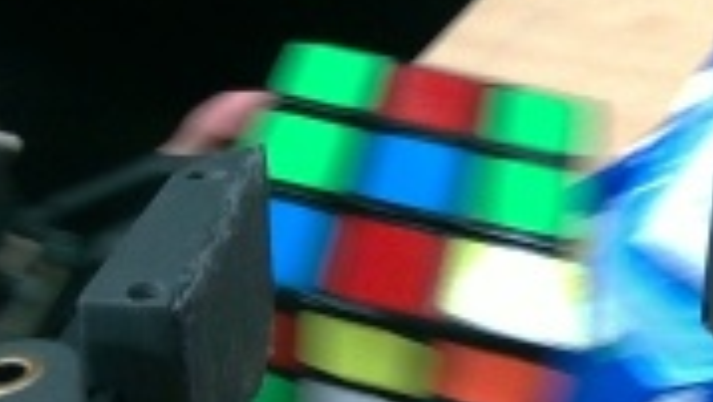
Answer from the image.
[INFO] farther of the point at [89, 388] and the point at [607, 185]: the point at [607, 185]
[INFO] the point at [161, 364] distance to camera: 7.1 centimetres
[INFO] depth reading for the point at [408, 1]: 119.0 centimetres
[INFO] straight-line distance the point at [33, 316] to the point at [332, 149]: 7.9 centimetres
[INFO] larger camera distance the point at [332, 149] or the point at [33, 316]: the point at [33, 316]
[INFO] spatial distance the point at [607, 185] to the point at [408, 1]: 93.9 centimetres
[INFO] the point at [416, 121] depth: 17.3 centimetres
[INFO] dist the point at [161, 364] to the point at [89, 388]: 0.7 centimetres
